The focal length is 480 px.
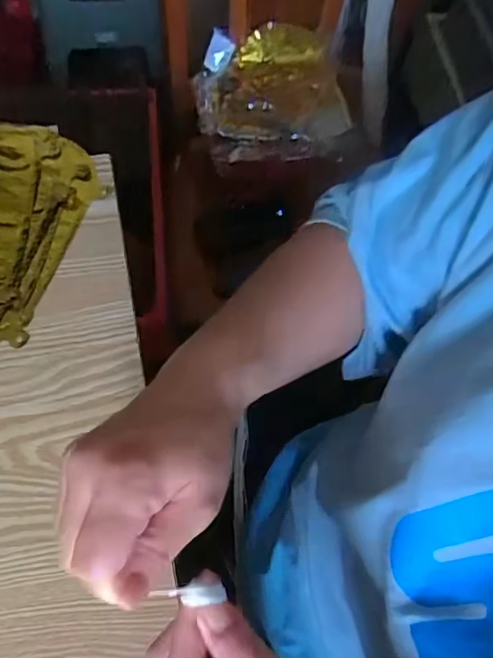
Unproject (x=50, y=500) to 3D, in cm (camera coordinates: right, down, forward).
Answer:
(-13.6, 12.0, 29.6)

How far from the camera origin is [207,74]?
96.6cm

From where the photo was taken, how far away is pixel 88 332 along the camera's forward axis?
376 mm

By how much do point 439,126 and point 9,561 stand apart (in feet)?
1.18

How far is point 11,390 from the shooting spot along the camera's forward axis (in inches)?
13.43

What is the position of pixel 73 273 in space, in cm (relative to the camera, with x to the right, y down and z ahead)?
(-14.4, -3.4, 40.5)

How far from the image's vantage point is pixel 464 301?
0.28m

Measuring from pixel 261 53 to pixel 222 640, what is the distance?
3.247 ft

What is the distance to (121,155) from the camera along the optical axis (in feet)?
3.83

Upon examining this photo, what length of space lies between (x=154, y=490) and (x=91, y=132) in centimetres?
108.0

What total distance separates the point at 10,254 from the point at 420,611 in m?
0.39

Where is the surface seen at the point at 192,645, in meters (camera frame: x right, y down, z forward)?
(-0.023, 0.138, 0.178)

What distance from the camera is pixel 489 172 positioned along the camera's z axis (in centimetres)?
27.6

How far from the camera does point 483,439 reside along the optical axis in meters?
0.22

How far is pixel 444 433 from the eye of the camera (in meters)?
0.23

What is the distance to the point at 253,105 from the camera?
3.096 ft
